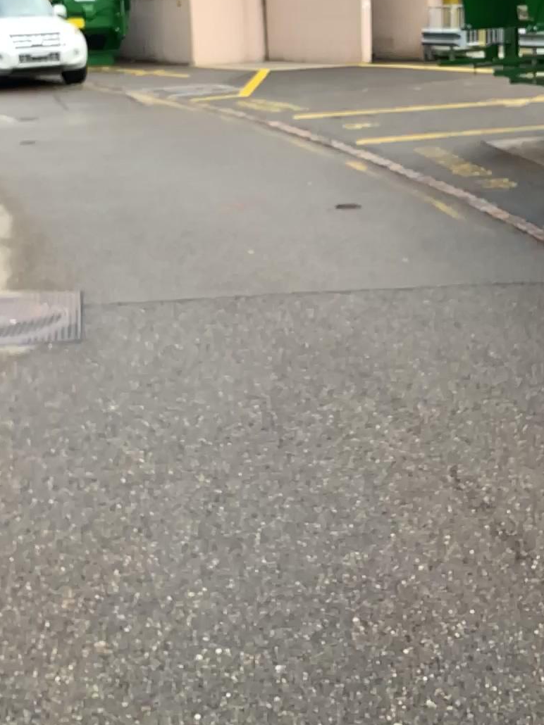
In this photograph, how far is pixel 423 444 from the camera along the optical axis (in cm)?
391

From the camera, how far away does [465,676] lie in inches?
106

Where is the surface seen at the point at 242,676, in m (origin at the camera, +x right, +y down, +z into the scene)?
(-0.06, 0.72, 2.70)

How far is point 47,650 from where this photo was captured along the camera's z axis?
2.82 m

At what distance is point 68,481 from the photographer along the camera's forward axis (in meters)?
3.68

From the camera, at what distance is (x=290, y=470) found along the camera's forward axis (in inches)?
146

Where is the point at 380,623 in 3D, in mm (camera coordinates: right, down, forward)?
(270, 643, 2885)

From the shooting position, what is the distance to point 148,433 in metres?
4.01

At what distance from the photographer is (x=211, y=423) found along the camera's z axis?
161 inches

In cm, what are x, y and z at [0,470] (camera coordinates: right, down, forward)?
(-88, 35, 376)

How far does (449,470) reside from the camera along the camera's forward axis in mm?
3720

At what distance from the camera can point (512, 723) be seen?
2524 millimetres
